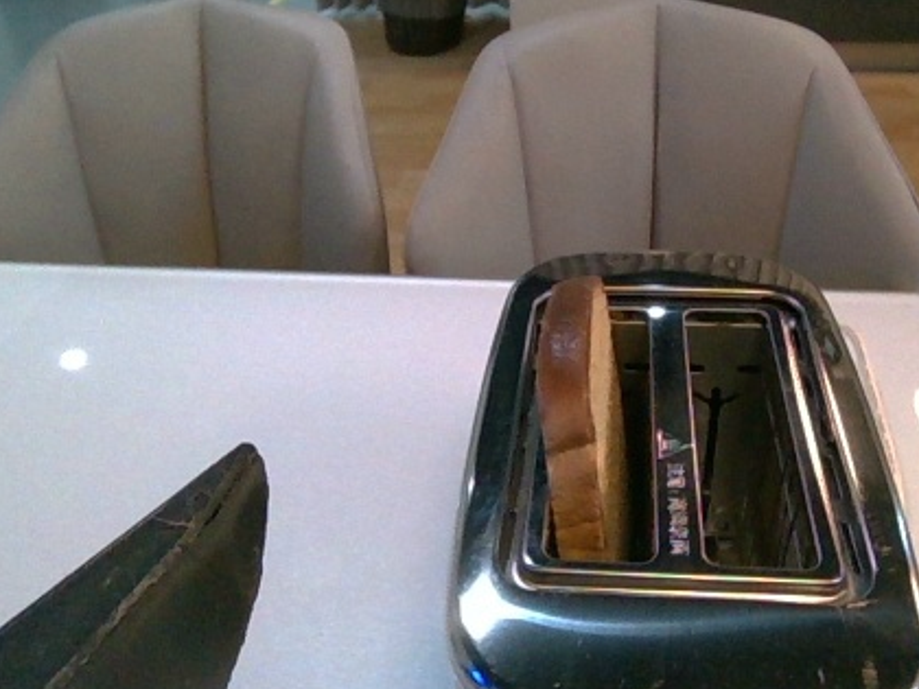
I need to move sideways to line up with the toaster at pixel x=749, y=657, and the move is 4.9 centimeters to the right.
The gripper, to aim squarely at the toaster at pixel x=749, y=657, must move in the image down.
